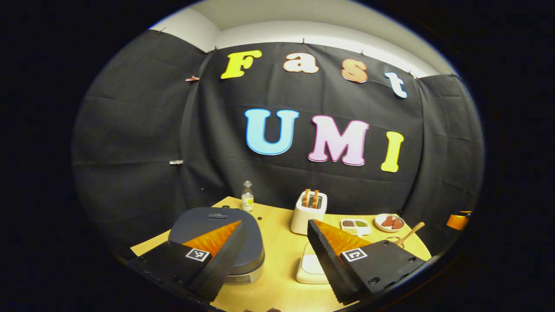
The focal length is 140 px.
Prompt: Depth to the surface at column 220, row 126, please. Report lengths in centimetres.
Response: 84.7 centimetres

Prompt: The surface at column 295, row 163 vs the surface at column 316, row 209: is the first one farther from the camera? (Y/N)
Response: Y

Prompt: I want to know how far the surface at column 341, row 128 is from the camera. Report lengths in centimetres.
Response: 73.5 centimetres

Prompt: Can you tell how far the surface at column 211, row 125 is from the camera? Report lengths in centimetres.
Response: 84.5 centimetres

Prompt: I'd like to know the distance between the surface at column 220, row 126 and the surface at column 341, row 128. Report lengths in centimetres.
Response: 76.4 centimetres

Prompt: Which one's nearer, the surface at column 227, row 62 or the surface at column 306, row 212?
Response: the surface at column 306, row 212

